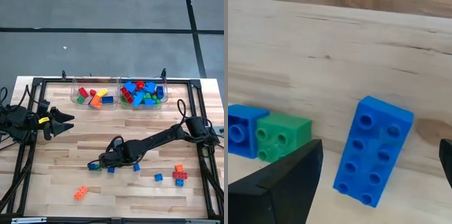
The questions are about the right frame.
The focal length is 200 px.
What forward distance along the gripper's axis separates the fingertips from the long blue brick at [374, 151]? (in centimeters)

0.8

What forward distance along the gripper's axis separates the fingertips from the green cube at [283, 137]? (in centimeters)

2.7

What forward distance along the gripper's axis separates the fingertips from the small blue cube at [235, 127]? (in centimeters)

3.4

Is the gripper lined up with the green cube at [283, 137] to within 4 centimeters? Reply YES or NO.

NO.

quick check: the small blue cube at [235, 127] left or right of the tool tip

left

